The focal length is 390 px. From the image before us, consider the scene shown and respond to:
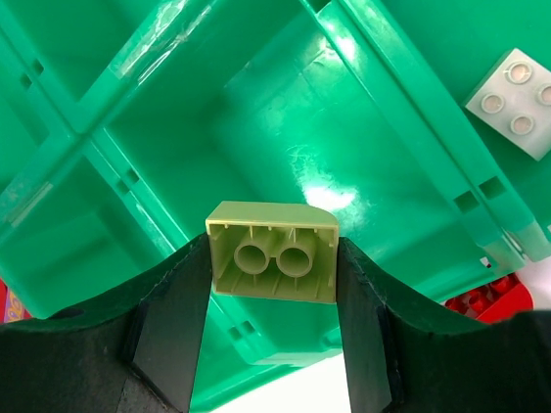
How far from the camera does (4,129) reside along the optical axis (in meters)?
0.28

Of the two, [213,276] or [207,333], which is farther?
[207,333]

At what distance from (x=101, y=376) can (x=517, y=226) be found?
0.14 metres

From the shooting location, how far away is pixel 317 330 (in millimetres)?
214

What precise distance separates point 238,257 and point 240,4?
0.10m

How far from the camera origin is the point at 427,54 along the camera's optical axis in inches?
7.50

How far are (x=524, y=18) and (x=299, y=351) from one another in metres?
0.19

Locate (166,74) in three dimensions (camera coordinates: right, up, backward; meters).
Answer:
(-0.047, 0.057, -0.167)

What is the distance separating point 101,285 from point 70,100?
143 mm

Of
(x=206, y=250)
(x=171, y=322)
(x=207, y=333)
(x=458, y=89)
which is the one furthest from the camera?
(x=207, y=333)

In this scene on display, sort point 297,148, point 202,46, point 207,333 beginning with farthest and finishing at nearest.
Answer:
point 207,333
point 297,148
point 202,46

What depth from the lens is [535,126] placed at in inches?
6.63

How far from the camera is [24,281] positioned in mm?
234

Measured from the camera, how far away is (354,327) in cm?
9.9

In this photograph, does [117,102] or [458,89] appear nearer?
[117,102]

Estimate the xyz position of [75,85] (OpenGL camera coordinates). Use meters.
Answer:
(-0.091, 0.055, -0.175)

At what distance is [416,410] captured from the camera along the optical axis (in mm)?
60

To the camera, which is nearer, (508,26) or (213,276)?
(213,276)

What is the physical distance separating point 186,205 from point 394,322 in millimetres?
138

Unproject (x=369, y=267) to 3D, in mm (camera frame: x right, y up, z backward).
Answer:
(27, -17, -109)

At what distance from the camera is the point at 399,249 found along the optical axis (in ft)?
0.74

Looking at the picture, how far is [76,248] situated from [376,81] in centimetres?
23.1

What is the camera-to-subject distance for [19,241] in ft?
0.78
